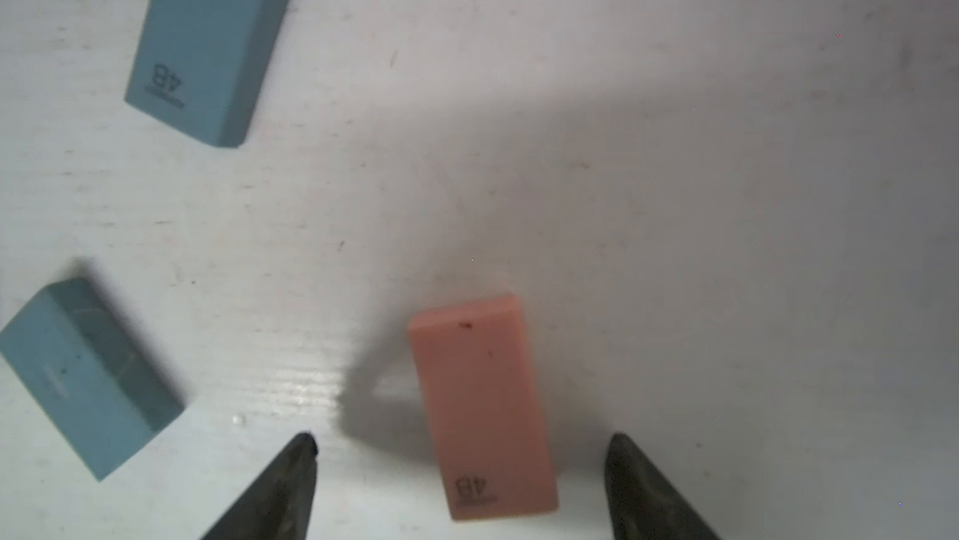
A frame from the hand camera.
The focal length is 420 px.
**How broad is the pink eraser seen at (470, 349)?**
approximately 2.4 centimeters

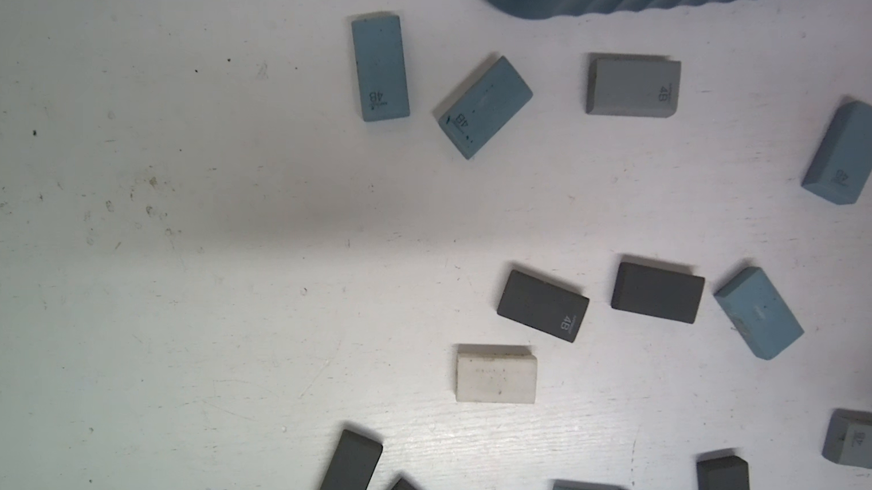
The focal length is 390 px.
**How broad is the off-white eraser seen at (494, 376)?**
approximately 2.6 centimeters

